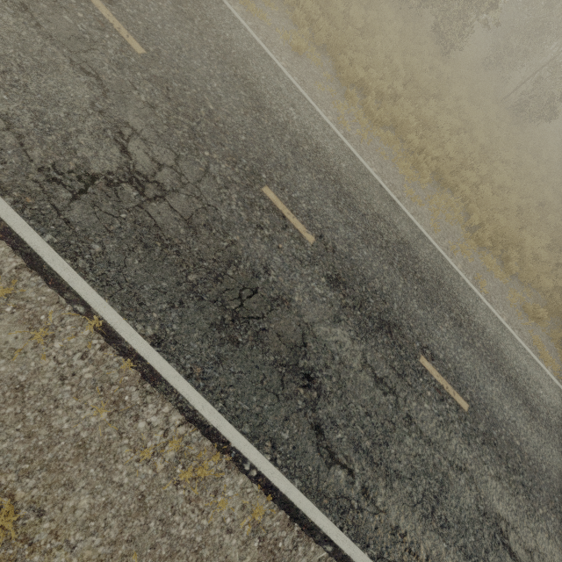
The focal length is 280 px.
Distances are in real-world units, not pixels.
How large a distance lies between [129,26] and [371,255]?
687 cm

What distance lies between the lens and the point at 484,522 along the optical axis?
550cm

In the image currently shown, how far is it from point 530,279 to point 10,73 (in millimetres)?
14441

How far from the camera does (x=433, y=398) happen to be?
5.95 metres

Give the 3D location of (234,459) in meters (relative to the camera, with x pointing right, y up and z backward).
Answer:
(-0.68, -2.58, -4.06)

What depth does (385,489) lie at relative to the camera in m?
4.82

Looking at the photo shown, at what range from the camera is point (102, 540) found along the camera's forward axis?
10.6ft

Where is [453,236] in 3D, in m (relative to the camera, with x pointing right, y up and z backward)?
(5.61, 1.44, -9.14)

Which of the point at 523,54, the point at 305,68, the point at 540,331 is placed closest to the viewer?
the point at 305,68

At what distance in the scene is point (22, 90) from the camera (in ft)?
14.1

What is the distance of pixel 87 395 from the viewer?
11.9 ft

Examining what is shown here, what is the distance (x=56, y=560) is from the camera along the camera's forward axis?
3.04 m

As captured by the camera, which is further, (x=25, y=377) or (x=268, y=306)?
(x=268, y=306)

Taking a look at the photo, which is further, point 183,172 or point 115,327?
point 183,172

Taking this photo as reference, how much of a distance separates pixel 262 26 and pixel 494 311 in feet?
35.7

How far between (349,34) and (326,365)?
1137cm

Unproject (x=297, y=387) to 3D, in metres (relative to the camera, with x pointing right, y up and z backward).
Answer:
(0.27, -1.79, -4.71)

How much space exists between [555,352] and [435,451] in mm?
7637

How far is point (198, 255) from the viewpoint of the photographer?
467 centimetres

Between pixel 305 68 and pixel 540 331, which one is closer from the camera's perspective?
pixel 305 68

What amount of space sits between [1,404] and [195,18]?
27.5ft

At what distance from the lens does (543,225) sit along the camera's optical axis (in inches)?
498

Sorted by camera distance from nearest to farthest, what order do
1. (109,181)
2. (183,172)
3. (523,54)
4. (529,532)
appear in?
(109,181)
(183,172)
(529,532)
(523,54)
